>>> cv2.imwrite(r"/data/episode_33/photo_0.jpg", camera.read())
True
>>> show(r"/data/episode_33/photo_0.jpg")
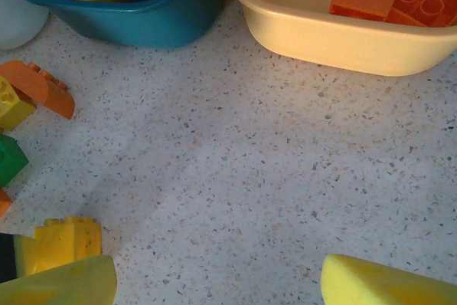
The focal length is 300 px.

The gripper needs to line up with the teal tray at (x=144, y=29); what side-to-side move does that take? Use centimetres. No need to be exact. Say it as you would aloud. Left five centimetres.
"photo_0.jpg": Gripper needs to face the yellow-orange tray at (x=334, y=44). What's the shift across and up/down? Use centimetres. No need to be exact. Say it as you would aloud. Right seven centimetres / up five centimetres.
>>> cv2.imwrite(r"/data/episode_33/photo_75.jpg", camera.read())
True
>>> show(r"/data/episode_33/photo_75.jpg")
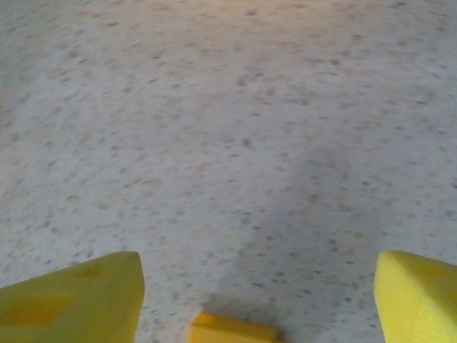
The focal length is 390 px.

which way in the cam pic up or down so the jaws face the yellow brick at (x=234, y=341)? Down.
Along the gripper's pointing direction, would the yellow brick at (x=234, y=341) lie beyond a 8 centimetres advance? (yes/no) No.
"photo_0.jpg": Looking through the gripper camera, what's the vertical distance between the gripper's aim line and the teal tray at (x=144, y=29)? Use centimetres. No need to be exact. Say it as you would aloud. Up six centimetres.
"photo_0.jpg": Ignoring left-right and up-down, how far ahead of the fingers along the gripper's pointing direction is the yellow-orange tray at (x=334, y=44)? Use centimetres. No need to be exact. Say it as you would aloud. Twelve centimetres.
